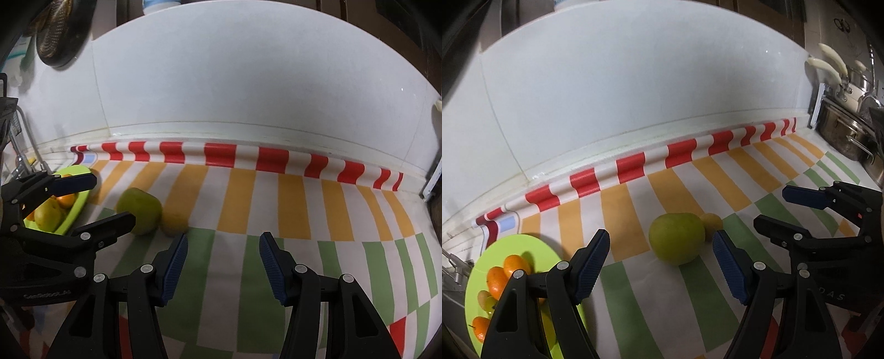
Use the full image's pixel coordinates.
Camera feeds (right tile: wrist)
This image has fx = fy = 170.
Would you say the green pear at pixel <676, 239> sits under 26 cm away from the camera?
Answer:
yes
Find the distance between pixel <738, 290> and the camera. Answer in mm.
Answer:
65 mm
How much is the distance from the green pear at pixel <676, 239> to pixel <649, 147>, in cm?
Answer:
13.5 cm
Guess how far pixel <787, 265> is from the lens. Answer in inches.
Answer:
4.9 in
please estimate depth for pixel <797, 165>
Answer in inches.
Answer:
9.2 in
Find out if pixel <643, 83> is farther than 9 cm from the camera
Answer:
yes
